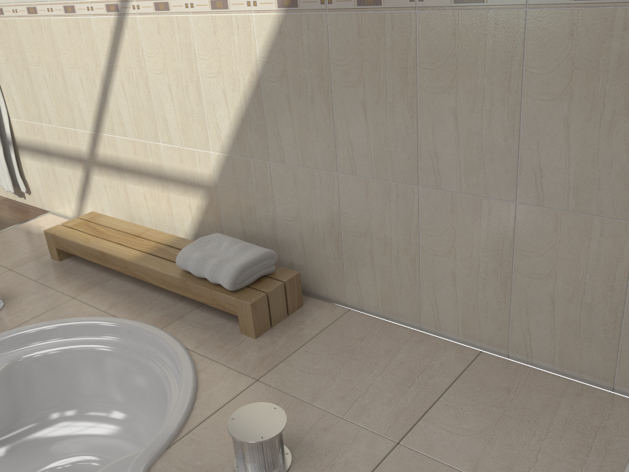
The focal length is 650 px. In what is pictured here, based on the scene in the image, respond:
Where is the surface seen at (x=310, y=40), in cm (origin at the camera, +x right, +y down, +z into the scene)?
(-1, -60, 202)

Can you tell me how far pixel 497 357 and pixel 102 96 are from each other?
77.1 inches

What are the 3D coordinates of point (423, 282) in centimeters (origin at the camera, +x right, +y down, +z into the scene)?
(35, 15, 209)

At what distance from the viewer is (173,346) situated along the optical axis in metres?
2.16

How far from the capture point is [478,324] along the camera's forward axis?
202 cm

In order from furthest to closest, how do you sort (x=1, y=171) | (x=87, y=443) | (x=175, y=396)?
(x=1, y=171) → (x=87, y=443) → (x=175, y=396)

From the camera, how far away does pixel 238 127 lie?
2.37 m

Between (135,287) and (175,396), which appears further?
(135,287)

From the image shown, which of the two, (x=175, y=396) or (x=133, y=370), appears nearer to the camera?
(x=175, y=396)

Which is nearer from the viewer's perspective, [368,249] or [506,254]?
[506,254]

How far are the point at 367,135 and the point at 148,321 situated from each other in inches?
41.1

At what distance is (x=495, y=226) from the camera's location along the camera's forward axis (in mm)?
1861

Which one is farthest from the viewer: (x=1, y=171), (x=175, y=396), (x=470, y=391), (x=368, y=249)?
(x=1, y=171)

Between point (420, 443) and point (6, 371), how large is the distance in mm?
1480

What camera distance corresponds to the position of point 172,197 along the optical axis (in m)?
2.77

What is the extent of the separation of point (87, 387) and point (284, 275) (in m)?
0.86

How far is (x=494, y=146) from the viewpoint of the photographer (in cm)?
177

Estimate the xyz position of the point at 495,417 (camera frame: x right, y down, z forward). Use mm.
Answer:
(486, 486, 1749)

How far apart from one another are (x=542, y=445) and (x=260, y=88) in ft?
4.62

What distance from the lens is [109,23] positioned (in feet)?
8.55

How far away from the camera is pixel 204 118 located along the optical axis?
2.46 m

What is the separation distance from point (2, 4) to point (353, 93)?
2.02 meters

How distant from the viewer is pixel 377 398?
1.86m
